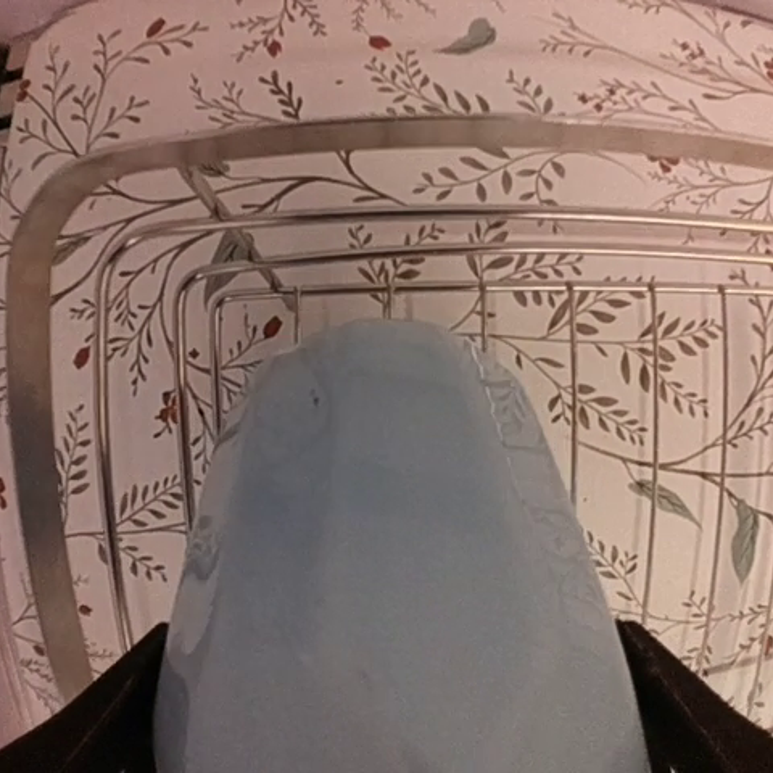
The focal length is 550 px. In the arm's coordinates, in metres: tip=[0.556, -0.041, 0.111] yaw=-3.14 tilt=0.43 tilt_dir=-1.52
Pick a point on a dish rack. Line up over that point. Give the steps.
Dish rack: pixel (305, 281)
Going straight down, the gripper lands at: (404, 511)
Offset right in the picture ≈ -0.036 m
Offset up in the picture ≈ 0.086 m
Picture right, in the arm's axes = (cos(yaw), sin(yaw)) = (cos(-3.14), sin(-3.14)) = (-1.000, -0.002)
Picture up, in the arm's axes = (-sin(yaw), cos(yaw)) = (0.002, -1.000)
Move = offset right * picture right + offset up * picture up = -0.036 * (-1.000, -0.002) + 0.086 * (0.002, -1.000) = (0.036, -0.086) m
Goal = tip + move = (0.556, -0.041) + (0.036, -0.086) = (0.592, -0.127) m
Distance to move = sqrt(0.036^2 + (-0.086)^2) = 0.093 m
Already lined up (within 0.02 m)? 0.093 >= 0.02, so no
